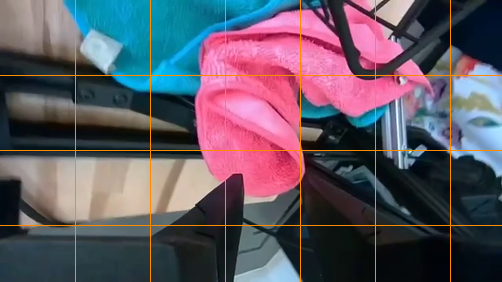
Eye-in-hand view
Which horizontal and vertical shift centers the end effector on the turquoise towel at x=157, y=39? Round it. 3 in left, then 3 in up
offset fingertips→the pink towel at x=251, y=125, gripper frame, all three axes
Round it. 0 in left, then 0 in up, then 2 in forward
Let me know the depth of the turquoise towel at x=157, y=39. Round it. approximately 7 in
